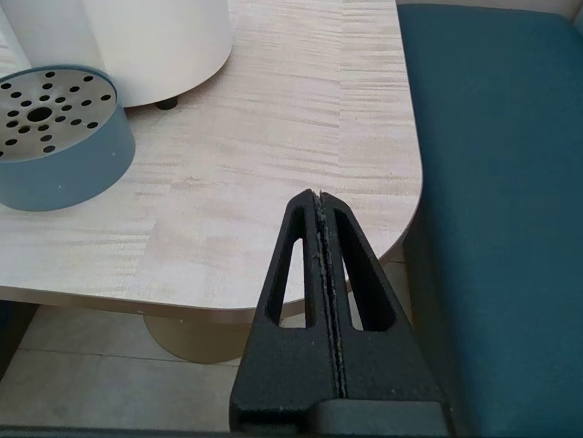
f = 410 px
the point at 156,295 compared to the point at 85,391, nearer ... the point at 156,295
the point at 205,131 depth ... 36 centimetres
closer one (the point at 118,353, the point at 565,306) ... the point at 565,306
